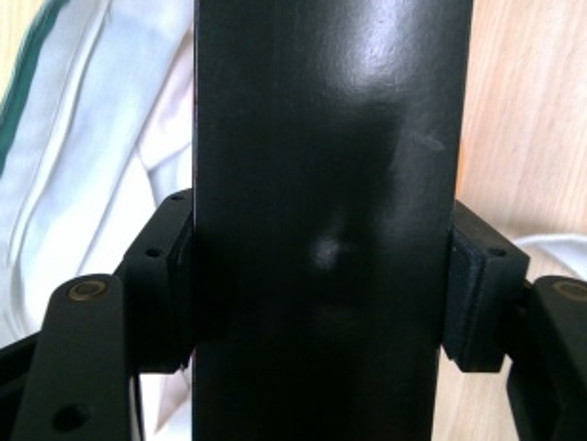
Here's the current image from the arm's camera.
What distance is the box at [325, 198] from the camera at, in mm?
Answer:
82 mm or so.
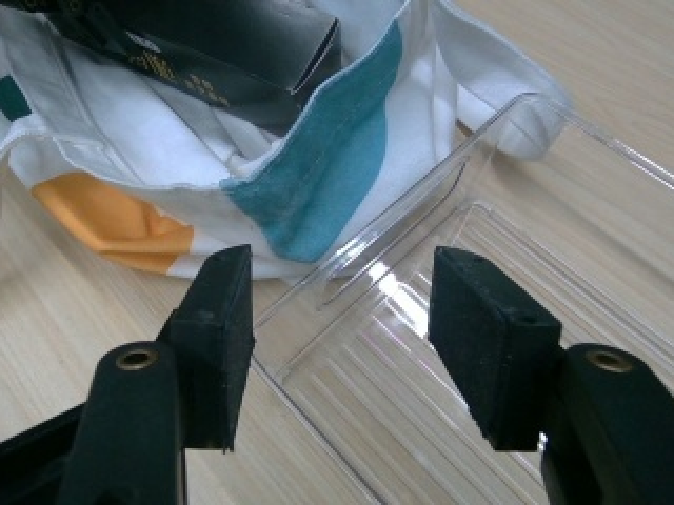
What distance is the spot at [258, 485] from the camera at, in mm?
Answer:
191 mm or so.
